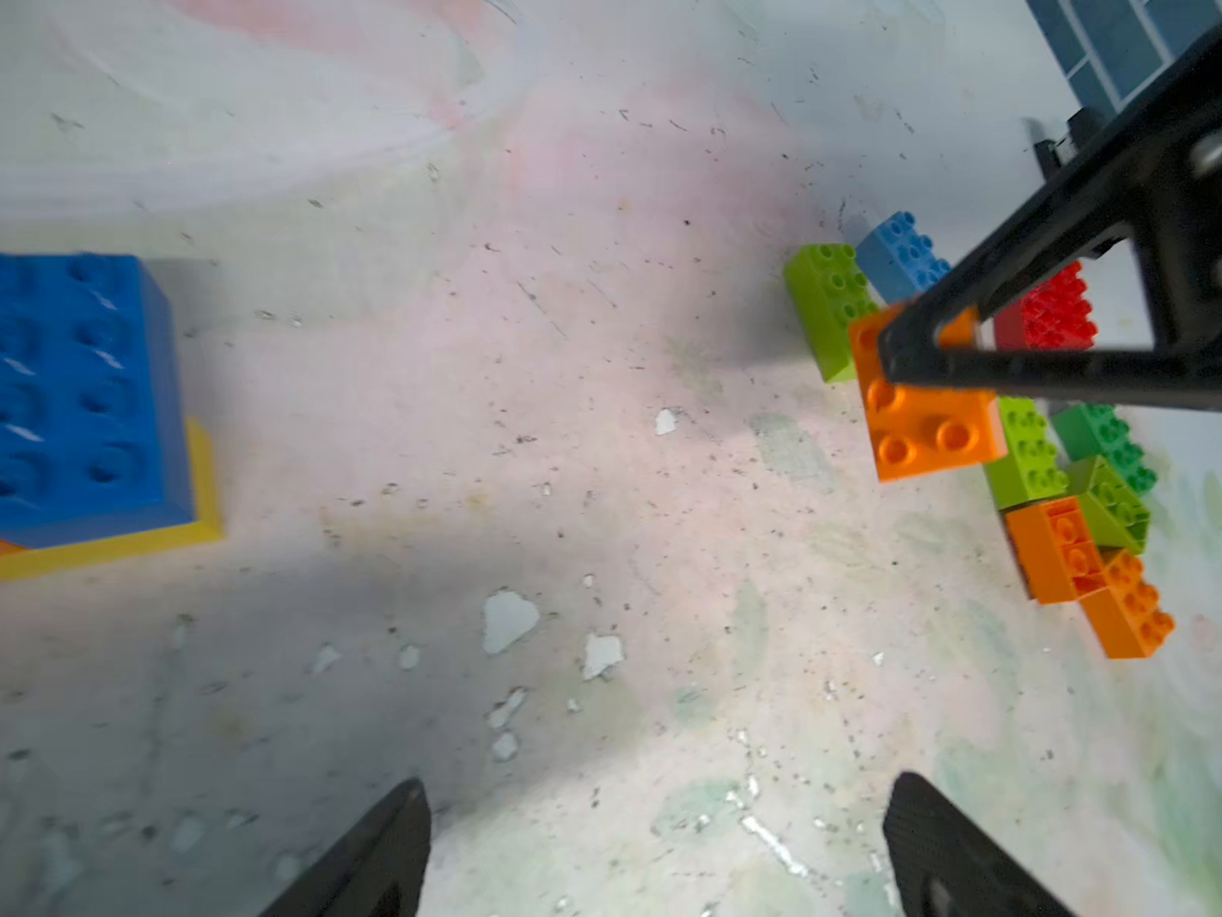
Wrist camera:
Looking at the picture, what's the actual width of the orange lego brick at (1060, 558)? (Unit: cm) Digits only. 4.0
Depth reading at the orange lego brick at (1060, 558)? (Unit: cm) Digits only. 25.7
